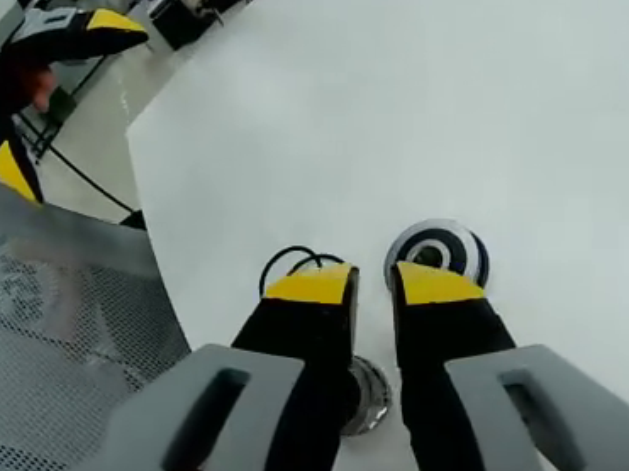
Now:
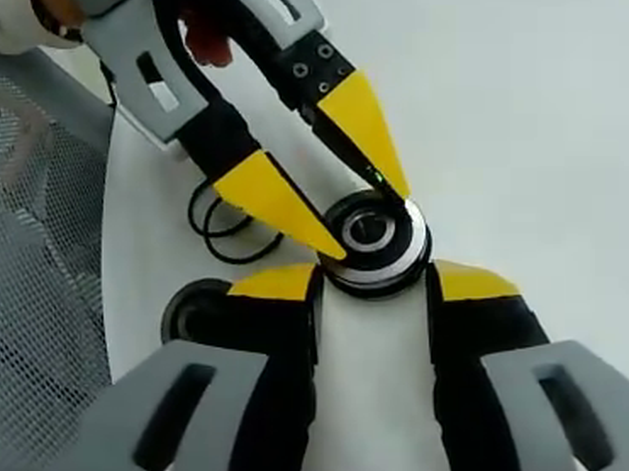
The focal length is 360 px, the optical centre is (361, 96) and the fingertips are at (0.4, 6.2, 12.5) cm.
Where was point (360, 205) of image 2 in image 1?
[414, 241]
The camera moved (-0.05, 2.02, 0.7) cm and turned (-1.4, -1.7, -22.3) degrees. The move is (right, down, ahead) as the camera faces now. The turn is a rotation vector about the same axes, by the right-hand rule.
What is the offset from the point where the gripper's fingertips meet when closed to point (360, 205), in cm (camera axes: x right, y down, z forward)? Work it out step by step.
In image 1: (414, 241)
Lens distortion: too large to triangulate
Depth by eye ≈ 13.1 cm
Right of the camera = (x - centre x) * depth / focal length = (360 - 361) * 13.1 / 360 = 0.0 cm
Down from the camera = (y - centre y) * depth / focal length = (205 - 96) * 13.1 / 360 = 4.0 cm
Offset = (right, down, depth) - fingertips = (0.0, 4.0, 13.1) - (0.4, 6.2, 12.5) = (-0.4, -2.2, 0.6) cm
Between the fingers? no
